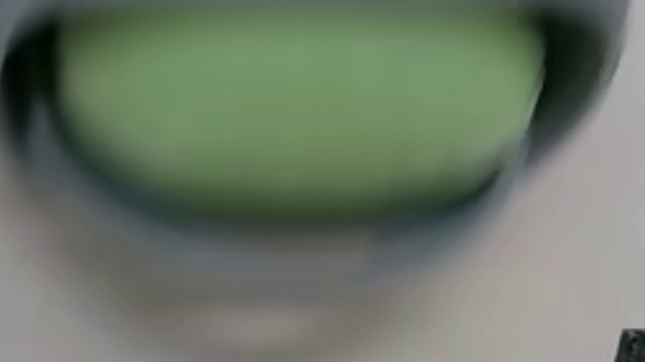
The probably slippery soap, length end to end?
47 millimeters
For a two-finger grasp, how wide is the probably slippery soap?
21 millimeters
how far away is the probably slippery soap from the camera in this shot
94 millimeters
